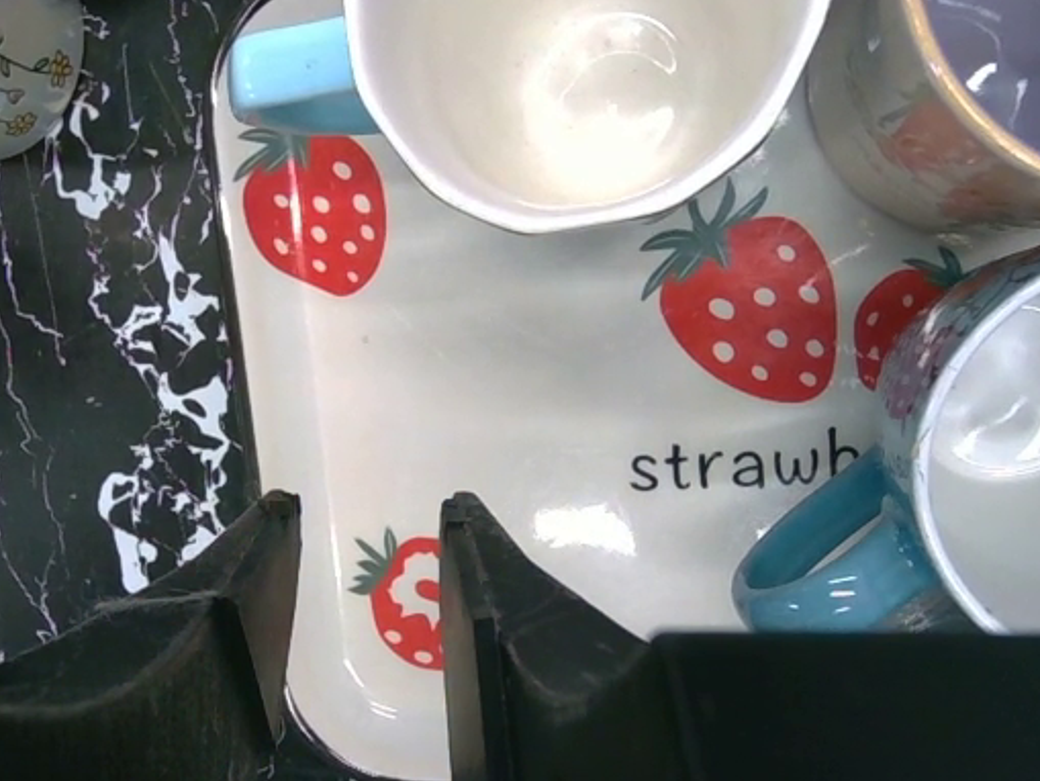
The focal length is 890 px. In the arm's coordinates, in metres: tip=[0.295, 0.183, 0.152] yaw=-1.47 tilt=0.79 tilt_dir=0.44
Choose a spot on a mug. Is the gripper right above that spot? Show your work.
Mug: pixel (562, 48)
Where the gripper would land: (518, 404)
Error right in the picture ≈ 0.013 m
Error up in the picture ≈ 0.103 m
Picture right, in the arm's axes = (cos(yaw), sin(yaw)) = (cos(-1.47), sin(-1.47)) = (0.101, -0.995)
Picture up, in the arm's axes = (-sin(yaw), cos(yaw)) = (0.995, 0.101)
Move = error right × picture right + error up × picture up = 0.013 × (0.101, -0.995) + 0.103 × (0.995, 0.101) = (0.104, -0.003) m
Target = tip + move = (0.295, 0.183) + (0.104, -0.003) = (0.399, 0.180) m
Length of the move = √(0.104² + (-0.003)²) = 0.104 m
Lined up (within 0.02 m)? 0.104 ≥ 0.02, so no
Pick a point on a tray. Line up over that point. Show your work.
Tray: pixel (470, 360)
Where the gripper would land: (518, 404)
Error right in the picture ≈ -0.015 m
Error up in the picture ≈ 0.014 m
Picture right, in the arm's axes = (cos(yaw), sin(yaw)) = (cos(-1.47), sin(-1.47)) = (0.101, -0.995)
Picture up, in the arm's axes = (-sin(yaw), cos(yaw)) = (0.995, 0.101)
Move = error right × picture right + error up × picture up = -0.015 × (0.101, -0.995) + 0.014 × (0.995, 0.101) = (0.012, 0.016) m
Target = tip + move = (0.295, 0.183) + (0.012, 0.016) = (0.307, 0.199) m
Length of the move = √(0.012² + 0.016²) = 0.02000 m
Lined up to begin with (within 0.02 m)? 0.02000 ≥ 0.02, so no
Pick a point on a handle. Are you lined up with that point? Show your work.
Handle: pixel (291, 70)
Where the gripper would land: (518, 404)
Error right in the picture ≈ -0.026 m
Error up in the picture ≈ 0.079 m
Picture right, in the arm's axes = (cos(yaw), sin(yaw)) = (cos(-1.47), sin(-1.47)) = (0.101, -0.995)
Picture up, in the arm's axes = (-sin(yaw), cos(yaw)) = (0.995, 0.101)
Move = error right × picture right + error up × picture up = -0.026 × (0.101, -0.995) + 0.079 × (0.995, 0.101) = (0.076, 0.034) m
Target = tip + move = (0.295, 0.183) + (0.076, 0.034) = (0.371, 0.217) m
Length of the move = √(0.076² + 0.034²) = 0.083 m
Lined up (within 0.02 m)? 0.083 ≥ 0.02, so no
